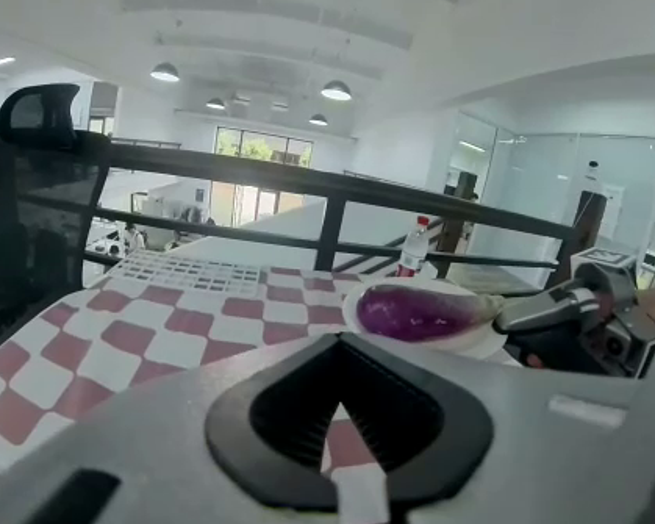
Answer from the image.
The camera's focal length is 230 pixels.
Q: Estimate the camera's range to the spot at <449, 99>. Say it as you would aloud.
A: two hundred thirty-nine centimetres
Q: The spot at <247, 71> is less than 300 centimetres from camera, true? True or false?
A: false
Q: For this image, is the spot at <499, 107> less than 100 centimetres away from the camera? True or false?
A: false
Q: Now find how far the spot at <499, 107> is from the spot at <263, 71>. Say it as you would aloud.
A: four hundred seventy-three centimetres
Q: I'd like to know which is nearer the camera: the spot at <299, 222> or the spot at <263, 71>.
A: the spot at <299, 222>
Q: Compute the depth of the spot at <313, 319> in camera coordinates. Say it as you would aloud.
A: fifty-one centimetres
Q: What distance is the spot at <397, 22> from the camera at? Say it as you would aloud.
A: two hundred forty-nine centimetres
